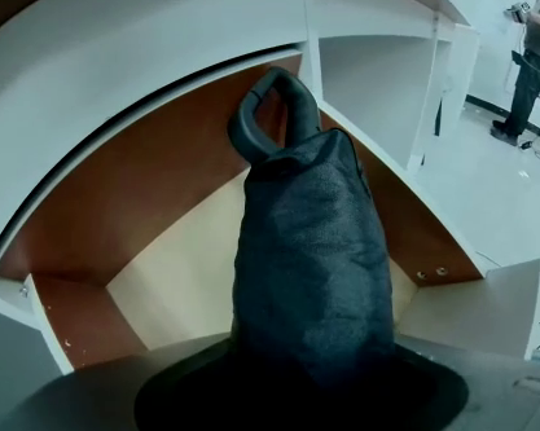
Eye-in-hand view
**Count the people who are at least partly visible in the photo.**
There is one person partly visible.

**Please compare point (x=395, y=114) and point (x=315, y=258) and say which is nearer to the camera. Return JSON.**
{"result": "point (x=315, y=258)"}

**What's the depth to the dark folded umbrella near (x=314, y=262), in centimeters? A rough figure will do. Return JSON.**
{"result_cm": 8}

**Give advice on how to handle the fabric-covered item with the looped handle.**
Hold it firmly by the loop and keep its fabric from snagging on the drawer edges.

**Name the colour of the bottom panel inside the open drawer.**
The bottom panel is a pale beige colour.

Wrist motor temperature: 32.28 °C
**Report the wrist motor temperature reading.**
32.28 °C

